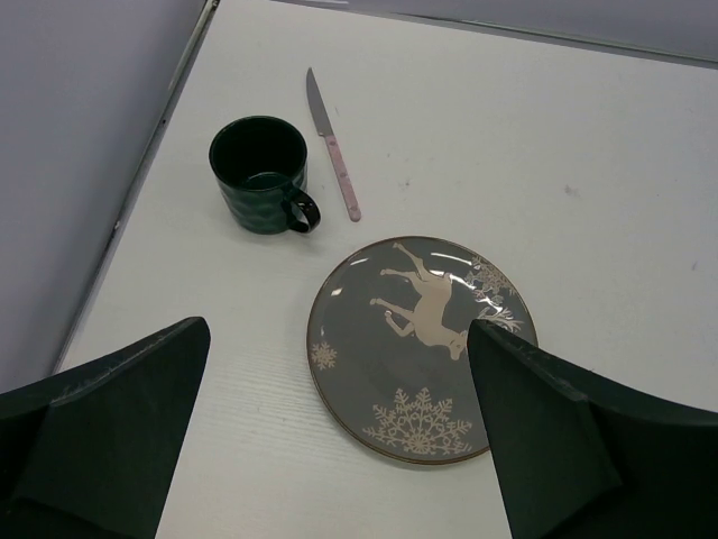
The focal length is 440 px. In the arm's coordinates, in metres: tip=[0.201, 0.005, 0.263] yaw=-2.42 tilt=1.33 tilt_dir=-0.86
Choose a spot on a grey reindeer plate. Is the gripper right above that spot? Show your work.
Grey reindeer plate: pixel (393, 314)
Where the gripper would land: (330, 424)
Offset right in the picture ≈ 0.057 m
Offset up in the picture ≈ 0.100 m
Picture right, in the arm's axes = (cos(yaw), sin(yaw)) = (cos(-2.42), sin(-2.42)) = (-0.751, -0.661)
Picture up, in the arm's axes = (-sin(yaw), cos(yaw)) = (0.661, -0.751)
Move = offset right × picture right + offset up × picture up = 0.057 × (-0.751, -0.661) + 0.100 × (0.661, -0.751) = (0.023, -0.113) m
Goal = tip + move = (0.201, 0.005) + (0.023, -0.113) = (0.224, -0.108) m
Length of the move = √(0.023² + (-0.113)²) = 0.115 m
Lined up (within 0.02 m)? 0.115 ≥ 0.02, so no
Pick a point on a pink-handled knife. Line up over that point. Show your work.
Pink-handled knife: pixel (318, 109)
Where the gripper would land: (330, 424)
Offset right in the picture ≈ -0.026 m
Offset up in the picture ≈ 0.367 m
Picture right, in the arm's axes = (cos(yaw), sin(yaw)) = (cos(-2.42), sin(-2.42)) = (-0.751, -0.661)
Picture up, in the arm's axes = (-sin(yaw), cos(yaw)) = (0.661, -0.751)
Move = offset right × picture right + offset up × picture up = -0.026 × (-0.751, -0.661) + 0.367 × (0.661, -0.751) = (0.262, -0.258) m
Goal = tip + move = (0.201, 0.005) + (0.262, -0.258) = (0.463, -0.253) m
Length of the move = √(0.262² + (-0.258)²) = 0.368 m
Lined up before moving (within 0.02 m)? 0.368 ≥ 0.02, so no
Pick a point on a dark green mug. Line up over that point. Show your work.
Dark green mug: pixel (258, 154)
Where the gripper would land: (330, 424)
Offset right in the picture ≈ -0.081 m
Offset up in the picture ≈ 0.255 m
Picture right, in the arm's axes = (cos(yaw), sin(yaw)) = (cos(-2.42), sin(-2.42)) = (-0.751, -0.661)
Picture up, in the arm's axes = (-sin(yaw), cos(yaw)) = (0.661, -0.751)
Move = offset right × picture right + offset up × picture up = -0.081 × (-0.751, -0.661) + 0.255 × (0.661, -0.751) = (0.229, -0.138) m
Goal = tip + move = (0.201, 0.005) + (0.229, -0.138) = (0.430, -0.133) m
Length of the move = √(0.229² + (-0.138)²) = 0.267 m
Lined up before moving (within 0.02 m)? 0.267 ≥ 0.02, so no
